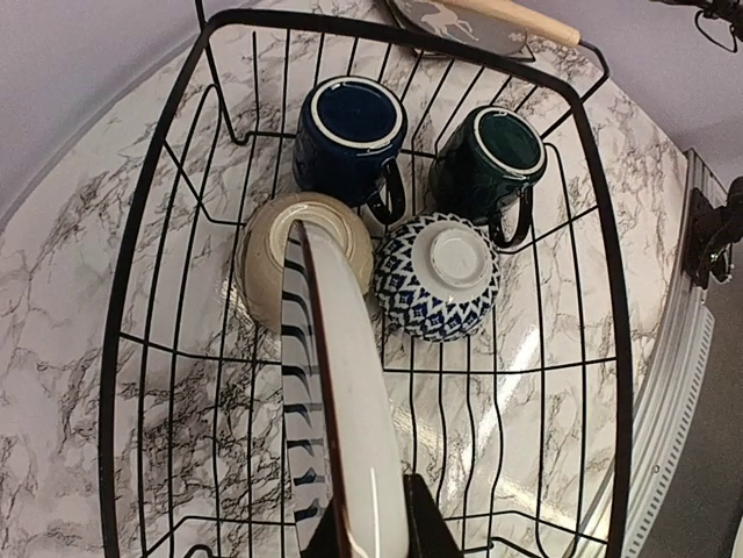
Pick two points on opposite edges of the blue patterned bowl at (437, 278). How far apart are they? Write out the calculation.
Actual size ≈ 10.5 cm
Edge pixels: (436, 213), (436, 341)
Apparent size = 341 - 213 = 128 px
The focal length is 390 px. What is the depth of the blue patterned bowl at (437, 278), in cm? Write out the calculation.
Depth = focal length × actual size / apparent size = 390 × 10.5 / 128 = 32.0 cm
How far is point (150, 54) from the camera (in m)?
0.355
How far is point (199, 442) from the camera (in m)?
0.290
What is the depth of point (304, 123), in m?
0.267
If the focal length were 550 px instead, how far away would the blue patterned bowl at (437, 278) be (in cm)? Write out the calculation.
Depth = focal length × actual size / apparent size = 550 × 10.5 / 128 = 45.1 cm
